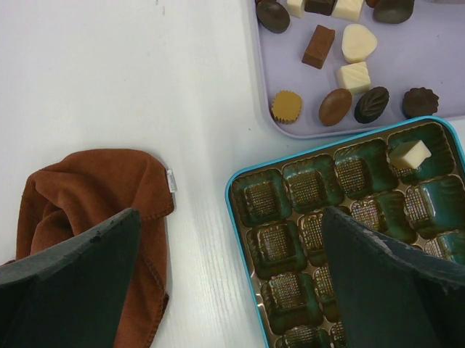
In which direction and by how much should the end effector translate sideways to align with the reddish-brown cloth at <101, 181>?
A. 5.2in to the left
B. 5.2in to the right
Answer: A.
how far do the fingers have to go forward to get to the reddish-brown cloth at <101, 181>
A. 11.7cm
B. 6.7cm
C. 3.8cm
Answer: A.
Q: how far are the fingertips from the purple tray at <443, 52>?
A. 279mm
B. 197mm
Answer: A.
